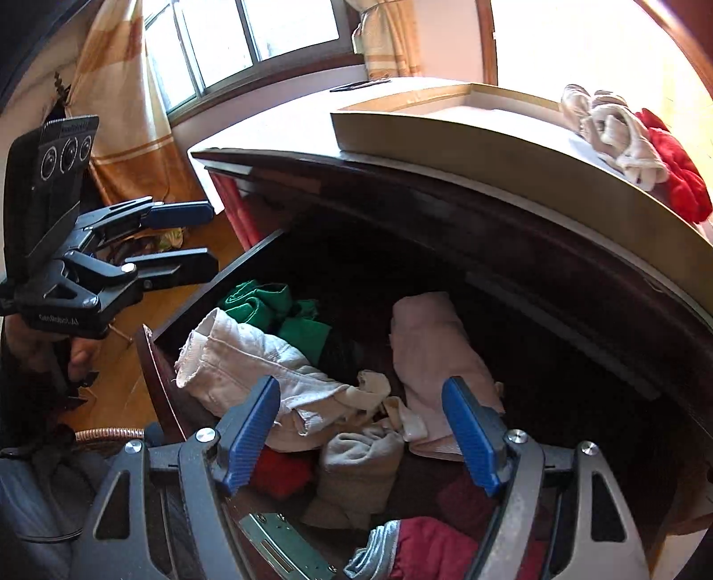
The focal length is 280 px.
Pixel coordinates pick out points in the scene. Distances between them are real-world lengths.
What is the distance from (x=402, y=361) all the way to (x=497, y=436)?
0.14m

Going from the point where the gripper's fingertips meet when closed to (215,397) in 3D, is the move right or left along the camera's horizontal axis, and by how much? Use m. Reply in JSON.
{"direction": "left", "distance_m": 0.084}

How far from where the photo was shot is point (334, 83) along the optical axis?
0.85m

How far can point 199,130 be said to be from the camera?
119.1 cm

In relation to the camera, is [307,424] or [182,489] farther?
[307,424]

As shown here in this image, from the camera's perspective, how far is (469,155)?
110 millimetres

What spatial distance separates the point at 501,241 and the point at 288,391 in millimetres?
143

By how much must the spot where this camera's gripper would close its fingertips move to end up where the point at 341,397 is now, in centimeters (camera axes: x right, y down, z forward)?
(-1.3, 1.8, 3.0)

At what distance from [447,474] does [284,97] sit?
4.665 feet

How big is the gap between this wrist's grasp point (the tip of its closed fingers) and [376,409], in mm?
60

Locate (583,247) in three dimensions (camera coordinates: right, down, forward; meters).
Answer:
(0.094, -0.026, 0.085)

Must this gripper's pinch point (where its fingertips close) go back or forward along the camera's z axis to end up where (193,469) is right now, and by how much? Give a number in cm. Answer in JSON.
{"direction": "back", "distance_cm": 7.5}

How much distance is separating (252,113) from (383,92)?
1.12 m

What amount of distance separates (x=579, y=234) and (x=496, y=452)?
95 mm

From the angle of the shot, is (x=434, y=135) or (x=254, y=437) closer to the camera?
(x=254, y=437)

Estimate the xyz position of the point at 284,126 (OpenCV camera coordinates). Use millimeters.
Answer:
(-94, -222, 270)

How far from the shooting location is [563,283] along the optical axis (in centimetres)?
10.1

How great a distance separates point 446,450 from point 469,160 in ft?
0.57

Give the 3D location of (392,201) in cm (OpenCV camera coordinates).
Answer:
(1.8, -6.2, 15.0)

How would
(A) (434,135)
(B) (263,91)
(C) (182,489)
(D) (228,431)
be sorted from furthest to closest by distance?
1. (B) (263,91)
2. (A) (434,135)
3. (D) (228,431)
4. (C) (182,489)

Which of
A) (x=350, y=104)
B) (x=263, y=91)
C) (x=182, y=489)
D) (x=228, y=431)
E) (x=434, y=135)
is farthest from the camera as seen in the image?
(x=263, y=91)

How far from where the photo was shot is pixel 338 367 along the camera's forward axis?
0.21 meters

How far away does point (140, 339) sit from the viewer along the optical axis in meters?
0.16

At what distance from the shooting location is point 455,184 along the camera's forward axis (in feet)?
0.39

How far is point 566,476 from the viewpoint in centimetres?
5.3

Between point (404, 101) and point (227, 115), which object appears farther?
point (227, 115)

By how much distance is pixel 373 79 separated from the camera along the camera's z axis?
0.76 m
